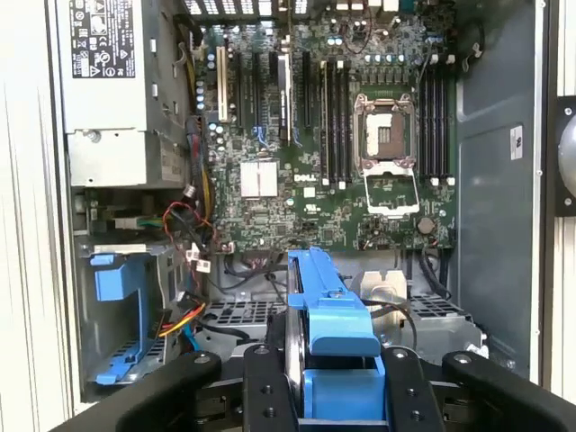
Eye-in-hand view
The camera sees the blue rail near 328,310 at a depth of 10.6cm.
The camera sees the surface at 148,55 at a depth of 30.1cm.
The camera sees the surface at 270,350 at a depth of 10.7cm.
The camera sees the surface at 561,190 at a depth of 48.4cm.
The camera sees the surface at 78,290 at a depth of 31.5cm.
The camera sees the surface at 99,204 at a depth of 33.2cm.
